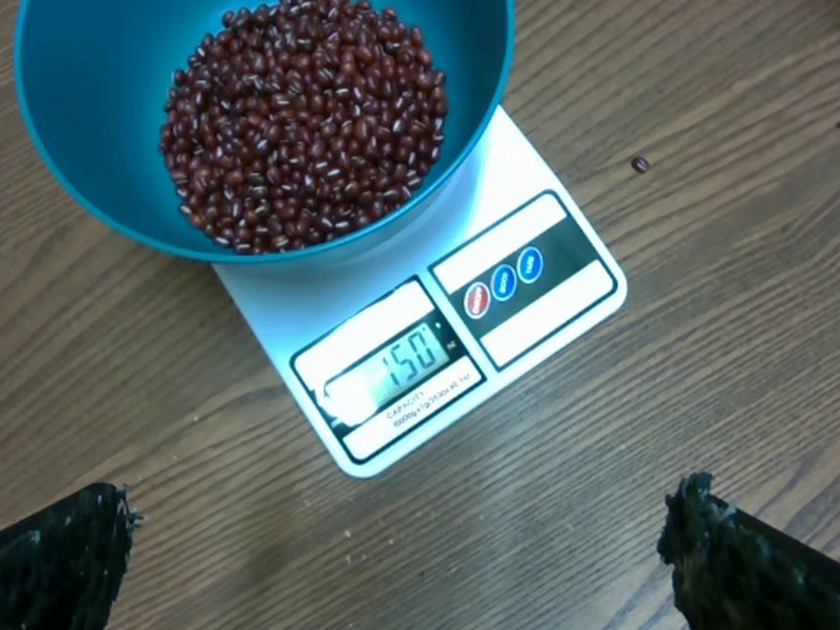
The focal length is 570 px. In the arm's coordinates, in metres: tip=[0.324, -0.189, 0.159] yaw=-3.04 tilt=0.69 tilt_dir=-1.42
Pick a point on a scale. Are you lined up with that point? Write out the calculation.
Scale: at (401, 331)
Where the gripper would land, going straight down: (417, 476)
Offset right in the picture ~ -0.007 m
Offset up in the picture ~ 0.062 m
Picture right, in the arm's axes = (cos(yaw), sin(yaw)) = (cos(-3.04), sin(-3.04)) = (-0.995, -0.101)
Picture up, in the arm's axes = (-sin(yaw), cos(yaw)) = (0.101, -0.995)
Move = offset right * picture right + offset up * picture up = -0.007 * (-0.995, -0.101) + 0.062 * (0.101, -0.995) = (0.013, -0.061) m
New position = tip + move = (0.324, -0.189) + (0.013, -0.061) = (0.337, -0.250) m
Distance to move = sqrt(0.013**2 + (-0.061)**2) = 0.062 m
Lined up (within 0.02 m)? 0.062 >= 0.02, so no
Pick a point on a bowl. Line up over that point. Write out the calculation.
Bowl: at (102, 49)
Where the gripper would land, going straight down: (417, 476)
Offset right in the picture ~ -0.120 m
Offset up in the picture ~ 0.160 m
Picture right, in the arm's axes = (cos(yaw), sin(yaw)) = (cos(-3.04), sin(-3.04)) = (-0.995, -0.101)
Picture up, in the arm's axes = (-sin(yaw), cos(yaw)) = (0.101, -0.995)
Move = offset right * picture right + offset up * picture up = -0.120 * (-0.995, -0.101) + 0.160 * (0.101, -0.995) = (0.136, -0.147) m
New position = tip + move = (0.324, -0.189) + (0.136, -0.147) = (0.460, -0.336) m
Distance to move = sqrt(0.136**2 + (-0.147)**2) = 0.200 m
Already lined up (within 0.02 m)? 0.200 >= 0.02, so no
